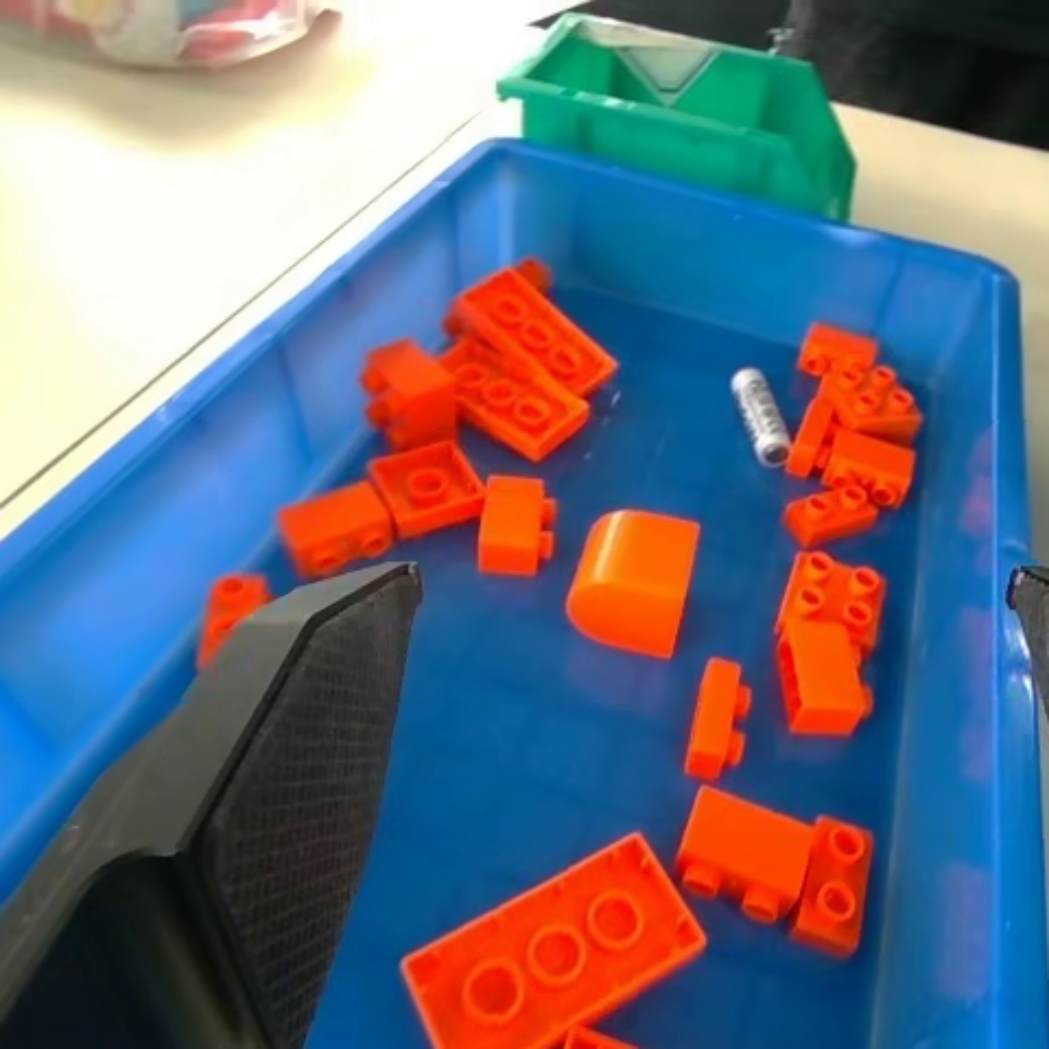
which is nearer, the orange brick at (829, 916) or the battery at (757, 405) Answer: The closer one is the orange brick.
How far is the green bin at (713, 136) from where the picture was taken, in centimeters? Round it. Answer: Its depth is about 36 centimeters.
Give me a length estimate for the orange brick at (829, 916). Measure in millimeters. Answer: Best guess, 29 millimeters.
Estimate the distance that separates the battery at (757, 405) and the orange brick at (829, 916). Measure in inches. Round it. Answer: The distance is about 7 inches.
